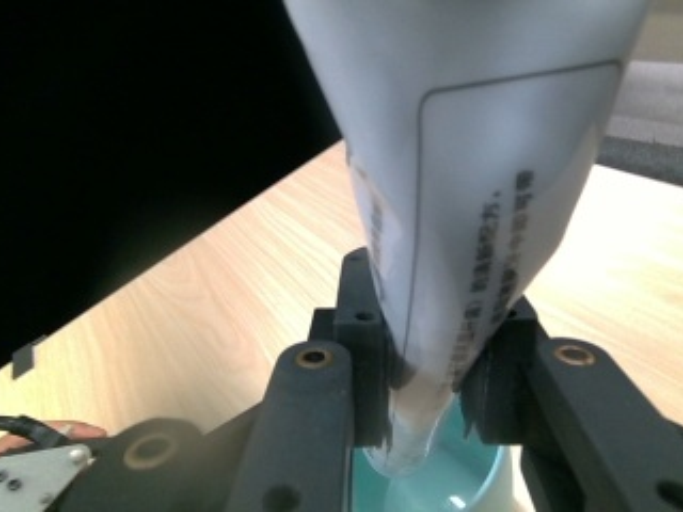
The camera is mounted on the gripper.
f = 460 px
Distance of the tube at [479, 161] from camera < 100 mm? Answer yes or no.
yes
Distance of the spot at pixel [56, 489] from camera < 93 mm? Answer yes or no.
no
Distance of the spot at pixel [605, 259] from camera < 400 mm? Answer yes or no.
yes
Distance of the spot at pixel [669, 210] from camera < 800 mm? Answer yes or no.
yes
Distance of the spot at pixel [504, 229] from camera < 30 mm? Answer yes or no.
no
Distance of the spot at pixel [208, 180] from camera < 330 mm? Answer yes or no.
no
